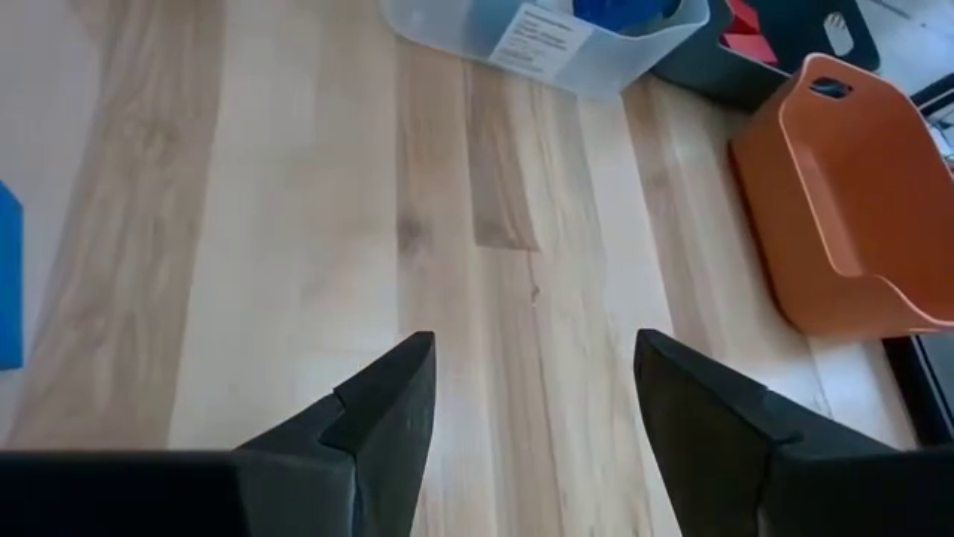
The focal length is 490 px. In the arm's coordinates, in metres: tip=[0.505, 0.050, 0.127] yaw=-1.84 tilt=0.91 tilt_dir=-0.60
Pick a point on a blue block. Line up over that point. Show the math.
Blue block: at (11, 211)
Going straight down, the gripper lands at: (400, 437)
Offset right in the picture ≈ -0.154 m
Offset up in the picture ≈ 0.065 m
Picture right, in the arm's axes = (cos(yaw), sin(yaw)) = (cos(-1.84), sin(-1.84)) = (-0.266, -0.964)
Picture up, in the arm's axes = (-sin(yaw), cos(yaw)) = (0.964, -0.266)
Move = offset right · picture right + offset up · picture up = -0.154 · (-0.266, -0.964) + 0.065 · (0.964, -0.266) = (0.104, 0.131) m
Goal = tip + move = (0.505, 0.050) + (0.104, 0.131) = (0.609, 0.181) m
Distance to move = √(0.104² + 0.131²) = 0.167 m
Already lined up (within 0.02 m)? 0.167 ≥ 0.02, so no
